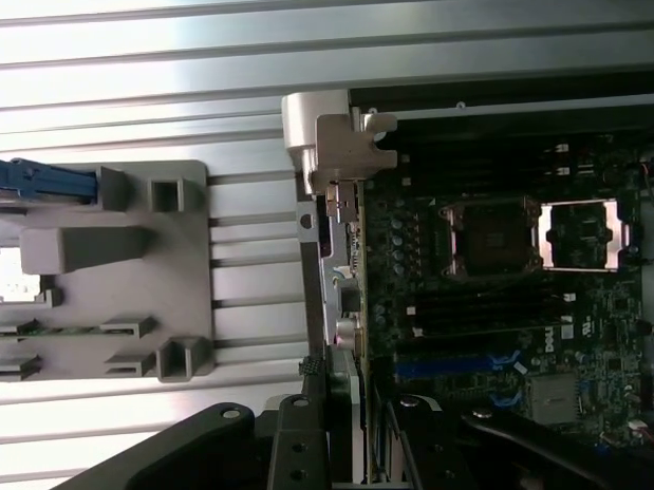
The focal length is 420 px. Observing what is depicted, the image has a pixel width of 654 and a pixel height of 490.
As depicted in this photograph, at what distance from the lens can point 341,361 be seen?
0.477ft

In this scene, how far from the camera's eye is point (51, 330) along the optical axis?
1.261 feet

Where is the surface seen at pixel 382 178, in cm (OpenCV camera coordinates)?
(5.1, -6.1, 38.3)

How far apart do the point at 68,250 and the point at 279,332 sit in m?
0.20

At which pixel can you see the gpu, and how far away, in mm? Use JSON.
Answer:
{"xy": [347, 374], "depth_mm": 136}

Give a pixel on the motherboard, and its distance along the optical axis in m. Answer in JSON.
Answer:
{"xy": [496, 305], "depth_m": 0.387}

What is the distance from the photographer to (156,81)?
1.281 feet

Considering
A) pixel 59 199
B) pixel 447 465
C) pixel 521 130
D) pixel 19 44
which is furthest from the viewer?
pixel 19 44

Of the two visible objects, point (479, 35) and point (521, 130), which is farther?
point (479, 35)

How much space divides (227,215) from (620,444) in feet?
1.46

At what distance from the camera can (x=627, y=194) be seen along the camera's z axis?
0.39m

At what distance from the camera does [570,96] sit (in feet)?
0.77

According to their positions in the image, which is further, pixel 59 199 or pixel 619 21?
pixel 619 21

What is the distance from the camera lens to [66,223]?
0.39 metres

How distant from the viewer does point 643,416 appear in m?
0.41

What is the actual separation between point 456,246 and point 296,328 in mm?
171

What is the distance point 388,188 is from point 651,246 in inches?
10.54

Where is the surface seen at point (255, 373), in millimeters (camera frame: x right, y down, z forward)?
(-71, 126, 408)

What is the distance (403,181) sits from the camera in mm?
371
